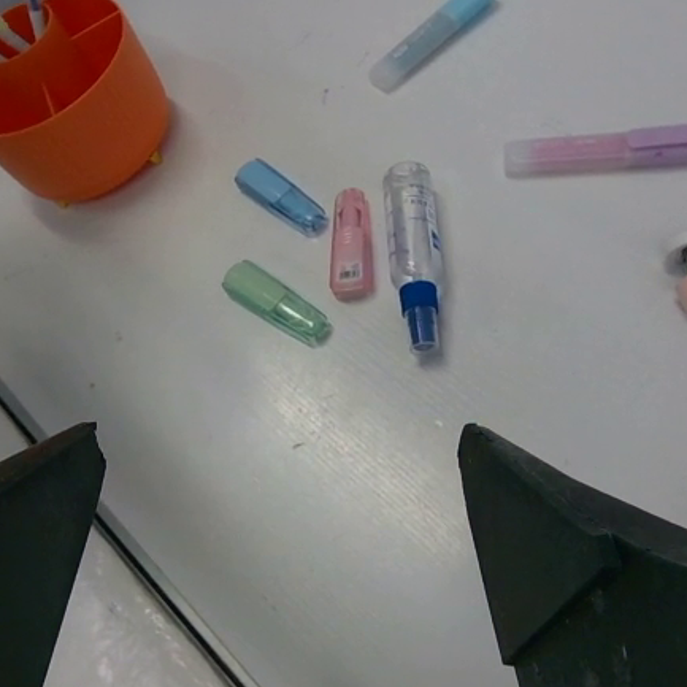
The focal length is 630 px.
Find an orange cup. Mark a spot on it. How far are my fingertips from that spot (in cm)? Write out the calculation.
Where the fingertips would meet: pixel (278, 440), depth ≈ 14.9 cm
Orange cup: pixel (69, 115), depth ≈ 42.4 cm
Ahead = object depth - fingertip depth = 42.4 - 14.9 = 27.5 cm
Right of the fingertips ≈ -15.4 cm
Down from the fingertips ≈ -18.7 cm
Distance = √(ahead² + right² + down²) = √(27.5² + (-15.4)² + (-18.7)²) = 36.6 cm
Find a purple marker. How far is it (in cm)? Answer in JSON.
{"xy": [681, 143], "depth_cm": 37.2}
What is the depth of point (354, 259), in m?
0.404
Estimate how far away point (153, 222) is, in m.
0.485
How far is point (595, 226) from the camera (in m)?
0.380
